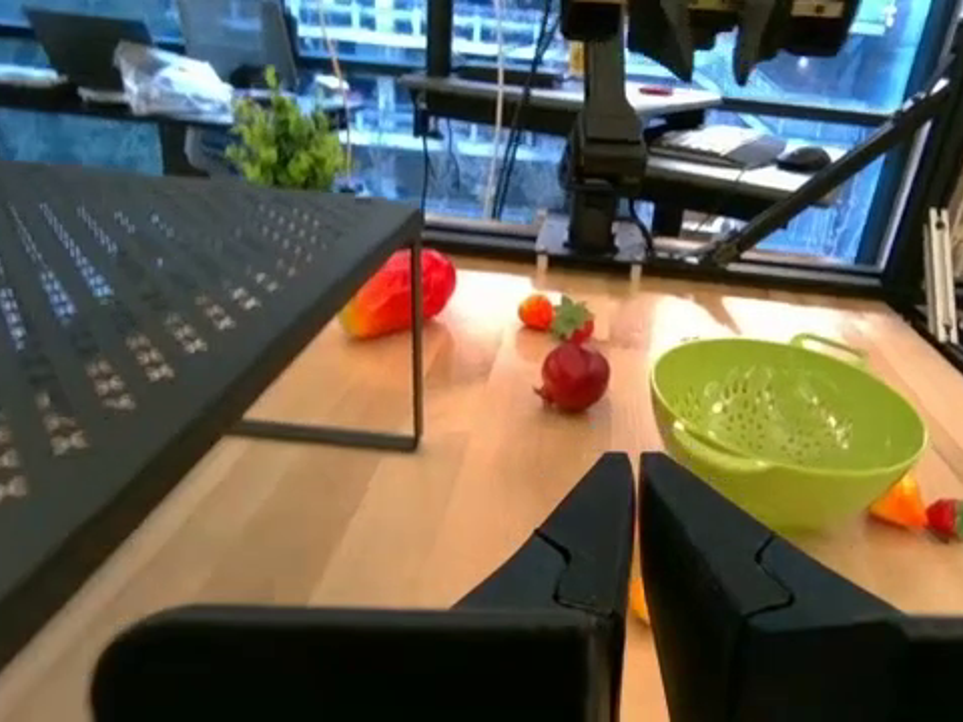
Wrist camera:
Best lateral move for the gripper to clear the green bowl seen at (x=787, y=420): left.
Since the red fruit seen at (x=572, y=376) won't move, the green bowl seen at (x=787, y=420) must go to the left in the image to meet it.
